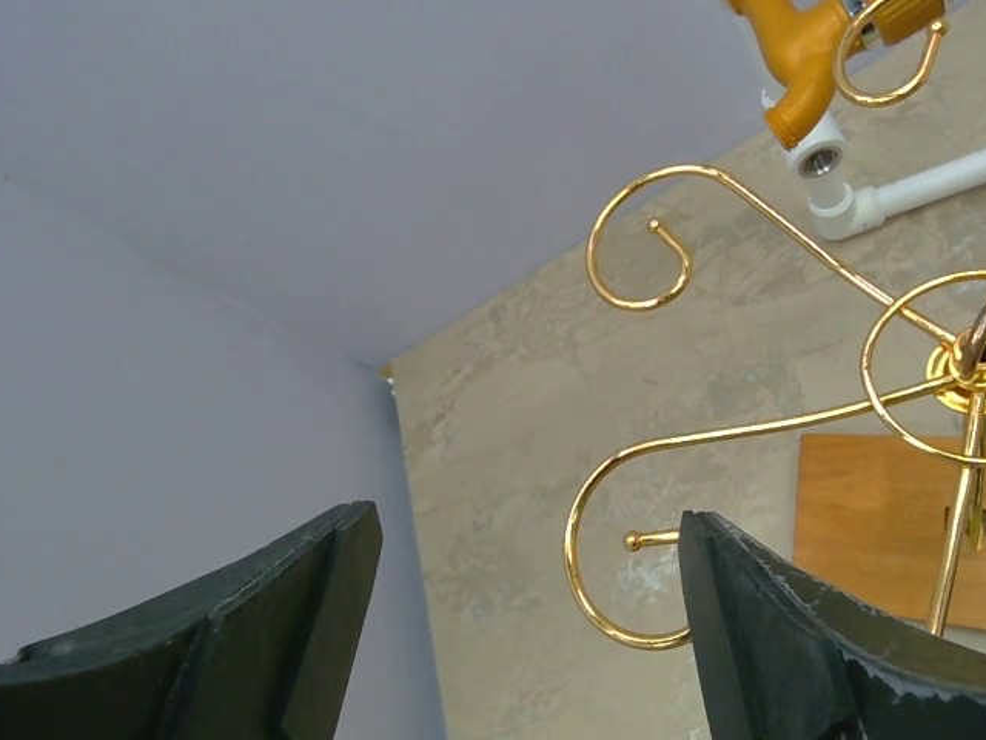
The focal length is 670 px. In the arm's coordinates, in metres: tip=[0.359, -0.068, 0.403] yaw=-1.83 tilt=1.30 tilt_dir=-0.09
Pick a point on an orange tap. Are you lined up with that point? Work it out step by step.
Orange tap: at (798, 34)
Spot straight below the gripper: (827, 605)
Error right in the image ≈ 0.070 m (measured parallel to the ground, though from here the point appears left of the landing spot)
Error up in the image ≈ 0.197 m
Image right, in the arm's axes = (cos(yaw), sin(yaw)) = (cos(-1.83), sin(-1.83)) = (-0.256, -0.967)
Image up, in the arm's axes = (-sin(yaw), cos(yaw)) = (0.967, -0.256)
Move = error right × image right + error up × image up = 0.070 × (-0.256, -0.967) + 0.197 × (0.967, -0.256) = (0.173, -0.118) m
New position = tip + move = (0.359, -0.068) + (0.173, -0.118) = (0.532, -0.186) m
Distance to move = √(0.173² + (-0.118)²) = 0.209 m
Lined up (within 0.02 m)? 0.209 ≥ 0.02, so no
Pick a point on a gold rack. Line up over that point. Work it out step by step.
Gold rack: at (980, 366)
Spot straight below the gripper: (827, 605)
Error right in the image ≈ 0.097 m
Error up in the image ≈ 0.033 m
Image right, in the arm's axes = (cos(yaw), sin(yaw)) = (cos(-1.83), sin(-1.83)) = (-0.256, -0.967)
Image up, in the arm's axes = (-sin(yaw), cos(yaw)) = (0.967, -0.256)
Move = error right × image right + error up × image up = 0.097 × (-0.256, -0.967) + 0.033 × (0.967, -0.256) = (0.007, -0.102) m
New position = tip + move = (0.359, -0.068) + (0.007, -0.102) = (0.366, -0.170) m
Distance to move = √(0.007² + (-0.102)²) = 0.102 m
Lined up to begin with (within 0.02 m)? 0.102 ≥ 0.02, so no
